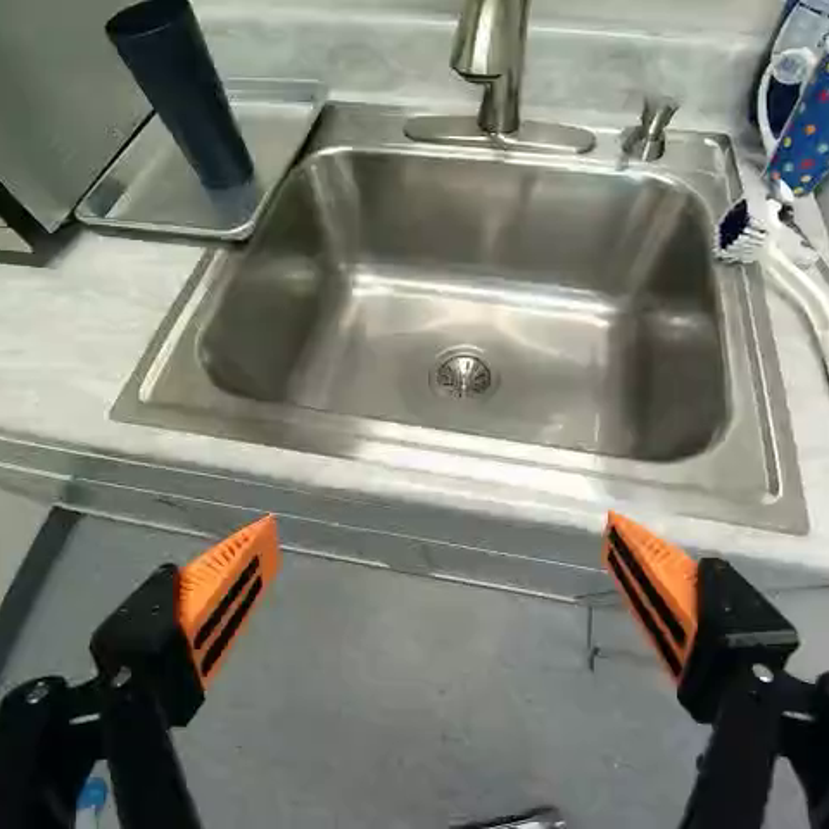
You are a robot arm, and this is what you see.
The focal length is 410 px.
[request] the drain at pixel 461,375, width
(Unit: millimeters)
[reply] Somewhere near 99 millimeters.
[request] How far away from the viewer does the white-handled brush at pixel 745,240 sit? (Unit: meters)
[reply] Roughly 0.422 meters.
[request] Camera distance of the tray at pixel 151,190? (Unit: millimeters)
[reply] Looks like 536 millimeters.
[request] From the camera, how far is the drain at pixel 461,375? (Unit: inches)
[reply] I'd say 26.1 inches.
